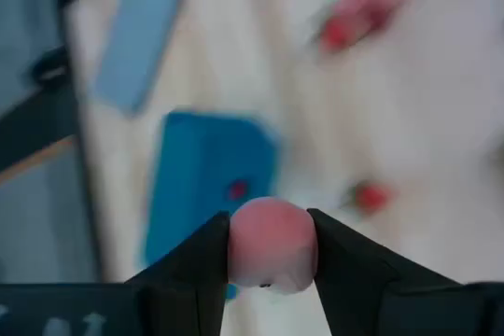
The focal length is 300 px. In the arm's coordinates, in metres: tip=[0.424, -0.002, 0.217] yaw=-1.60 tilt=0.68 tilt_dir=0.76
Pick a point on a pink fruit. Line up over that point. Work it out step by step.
Pink fruit: at (271, 245)
Spot straight below the gripper: (267, 223)
Error right in the picture ≈ 0.009 m
Error up in the picture ≈ -0.005 m
Picture right, in the arm's axes = (cos(yaw), sin(yaw)) = (cos(-1.60), sin(-1.60)) = (-0.029, -1.000)
Picture up, in the arm's axes = (-sin(yaw), cos(yaw)) = (1.000, -0.029)
Move = error right × picture right + error up × picture up = 0.009 × (-0.029, -1.000) + (-0.005) × (1.000, -0.029) = (-0.005, -0.009) m
New position = tip + move = (0.424, -0.002) + (-0.005, -0.009) = (0.419, -0.011) m
Distance to move = √((-0.005)² + (-0.009)²) = 0.010 m
Lined up before moving (within 0.02 m)? 0.010 < 0.02, so yes
